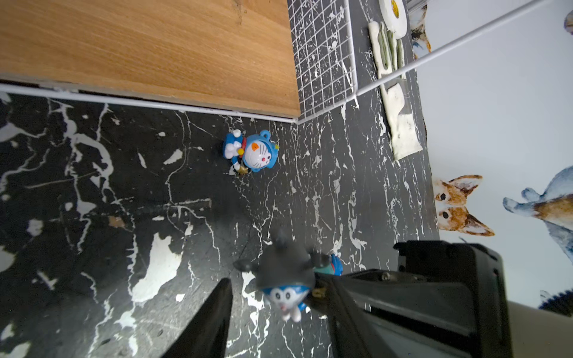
quick check: the teal-hooded blue-and-white toy left or right of the tool tip
Left
Robot self-check: advance 0.2m in gripper direction; still short of the teal-hooded blue-and-white toy?
No
